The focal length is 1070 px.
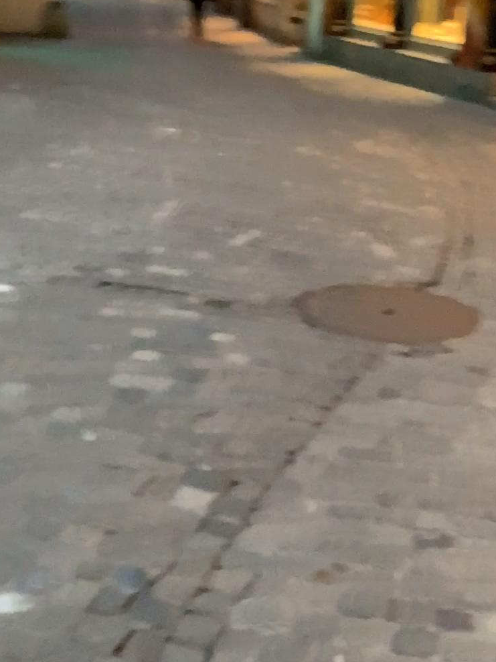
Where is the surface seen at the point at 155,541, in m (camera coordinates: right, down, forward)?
(-0.21, 0.49, 2.47)

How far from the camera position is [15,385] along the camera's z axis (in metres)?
3.29

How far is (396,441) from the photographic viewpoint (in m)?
3.09

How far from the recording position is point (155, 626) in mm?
2156

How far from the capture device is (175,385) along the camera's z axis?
3.39 m

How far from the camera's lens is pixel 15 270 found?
448cm

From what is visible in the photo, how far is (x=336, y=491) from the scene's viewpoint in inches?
109

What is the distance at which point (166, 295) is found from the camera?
4.30 meters

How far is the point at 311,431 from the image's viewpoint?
313cm

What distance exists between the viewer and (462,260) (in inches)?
199
